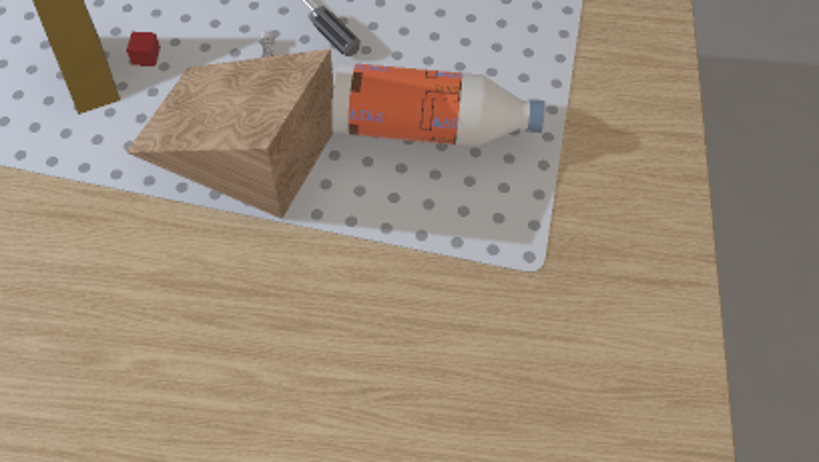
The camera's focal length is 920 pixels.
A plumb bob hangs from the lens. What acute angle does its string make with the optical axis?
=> ~27°
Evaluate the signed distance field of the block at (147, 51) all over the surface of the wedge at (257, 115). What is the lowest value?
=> ~3 centimetres
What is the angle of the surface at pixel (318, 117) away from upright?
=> ~0°
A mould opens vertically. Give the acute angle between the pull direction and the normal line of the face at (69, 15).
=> ~50°
